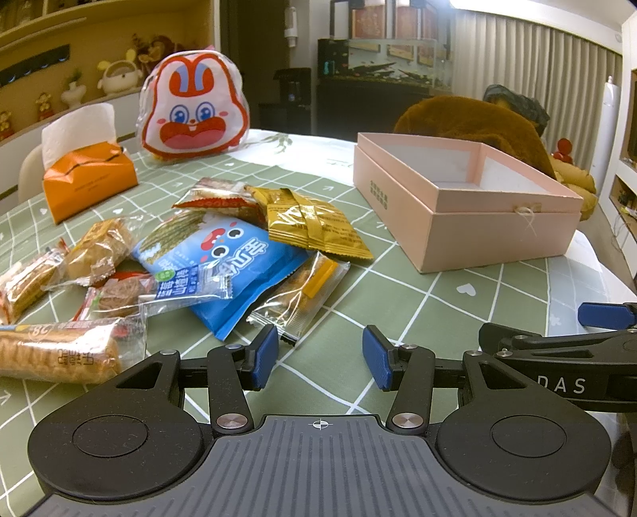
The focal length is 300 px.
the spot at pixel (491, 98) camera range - 1.513 meters.
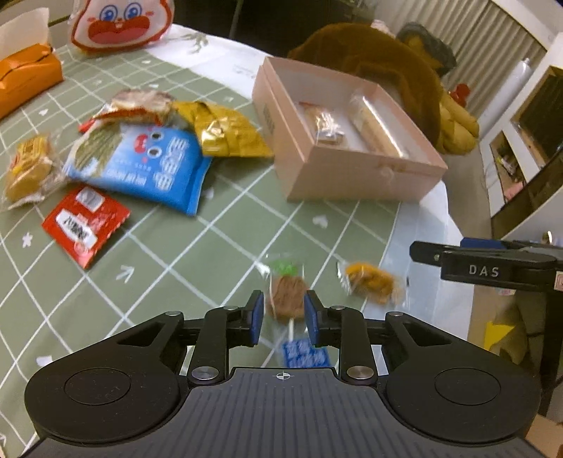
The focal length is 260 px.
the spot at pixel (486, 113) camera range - 2.889 meters.
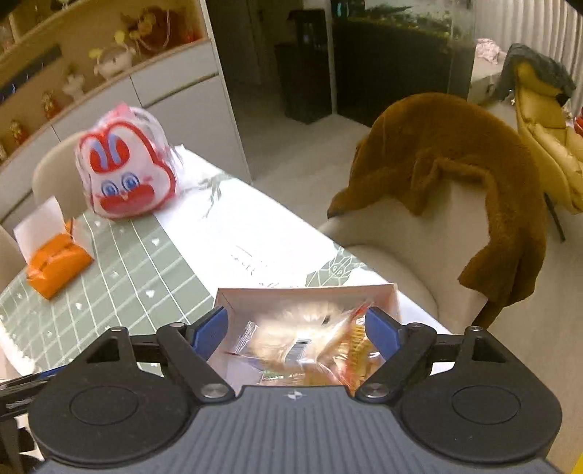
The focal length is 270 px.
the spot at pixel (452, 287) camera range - 0.538 meters.
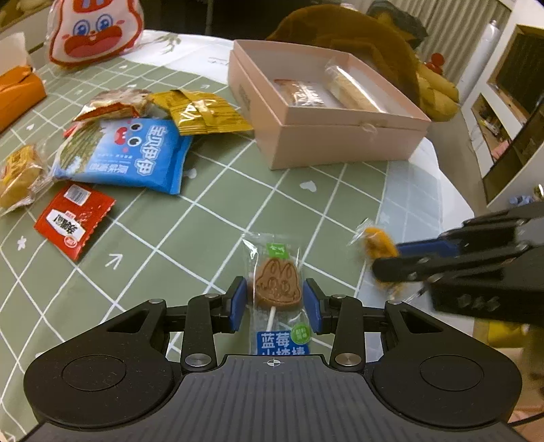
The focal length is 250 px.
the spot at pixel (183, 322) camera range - 0.088 meters.
